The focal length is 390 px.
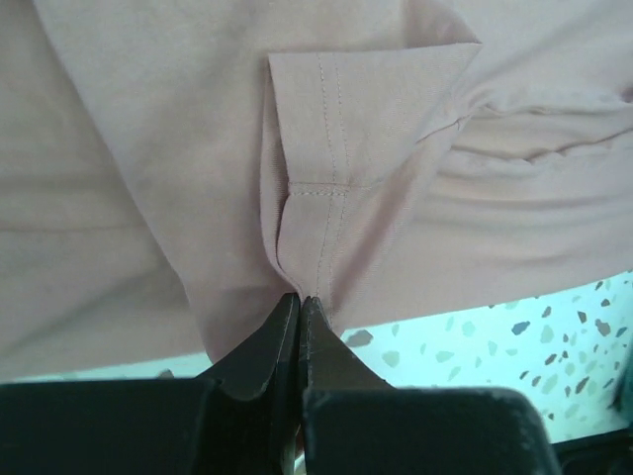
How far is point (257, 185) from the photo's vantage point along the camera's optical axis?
0.603 ft

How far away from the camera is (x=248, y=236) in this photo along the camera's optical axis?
186 mm

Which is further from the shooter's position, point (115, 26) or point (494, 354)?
point (494, 354)

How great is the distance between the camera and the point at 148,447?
0.030 metres

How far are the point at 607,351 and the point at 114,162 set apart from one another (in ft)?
1.462

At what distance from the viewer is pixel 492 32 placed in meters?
0.217

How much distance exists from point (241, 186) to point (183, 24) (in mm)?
70

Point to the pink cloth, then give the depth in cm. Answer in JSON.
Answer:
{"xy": [326, 168], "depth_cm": 18.2}

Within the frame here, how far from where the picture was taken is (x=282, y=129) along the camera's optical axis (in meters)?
0.175

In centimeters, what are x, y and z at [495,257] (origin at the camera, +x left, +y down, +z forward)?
(-12.3, 1.2, 27.5)

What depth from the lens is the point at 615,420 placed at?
0.413m

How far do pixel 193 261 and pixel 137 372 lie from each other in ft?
0.220

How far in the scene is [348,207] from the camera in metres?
0.190

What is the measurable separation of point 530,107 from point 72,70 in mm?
251

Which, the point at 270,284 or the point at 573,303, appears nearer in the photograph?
the point at 270,284

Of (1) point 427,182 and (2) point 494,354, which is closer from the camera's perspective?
(1) point 427,182

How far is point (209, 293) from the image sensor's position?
0.182m

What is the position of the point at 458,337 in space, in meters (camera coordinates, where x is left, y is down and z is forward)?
(-0.099, 0.071, 0.281)
